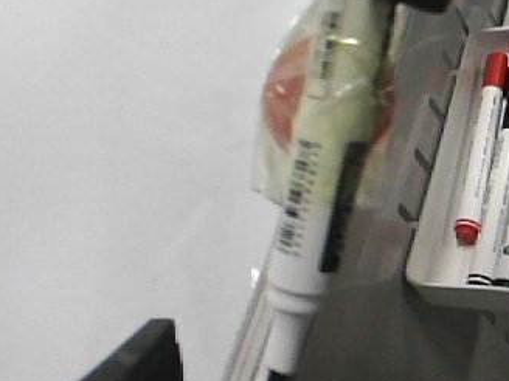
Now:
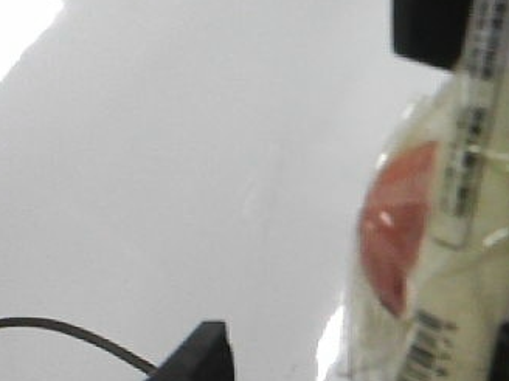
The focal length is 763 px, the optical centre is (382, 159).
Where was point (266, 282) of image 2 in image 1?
[115, 212]
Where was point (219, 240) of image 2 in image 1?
[66, 182]
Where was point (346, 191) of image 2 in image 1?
[181, 126]
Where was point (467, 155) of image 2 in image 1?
moved
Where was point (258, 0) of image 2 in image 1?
out of view
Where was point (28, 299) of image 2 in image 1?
out of view
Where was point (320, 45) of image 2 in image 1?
out of view
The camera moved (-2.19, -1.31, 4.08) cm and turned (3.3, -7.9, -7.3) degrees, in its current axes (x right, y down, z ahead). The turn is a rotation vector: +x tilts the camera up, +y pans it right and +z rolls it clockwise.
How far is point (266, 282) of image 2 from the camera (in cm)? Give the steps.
Same point in image 1: (115, 212)
Lens distortion: small
Without the rotation = (115, 212) rotated by (-3.3, 7.9, 7.3) degrees = (220, 227)
Disparity in y = 227 - 282 = -55 px
Pixels from centre = 227 - 159 = 68 px
Depth = (focal length * move down - pixels from centre * move ahead) / disparity = (763 * (-1.31) - 68 * 4.08) / (-55) = (-999.53 - 277.44) / (-55) = -1276.97 / (-55) = 23.2 cm
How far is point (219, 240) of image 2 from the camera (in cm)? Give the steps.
Same point in image 1: (66, 182)
Lens distortion: small
Without the rotation = (66, 182) rotated by (-3.3, 7.9, 7.3) degrees = (180, 192)
Disparity in y = 192 - 240 = -48 px
Pixels from centre = 192 - 159 = 33 px
Depth = (focal length * move down - pixels from centre * move ahead) / disparity = (763 * (-1.31) - 33 * 4.08) / (-48) = (-999.53 - 134.64) / (-48) = -1134.17 / (-48) = 23.6 cm
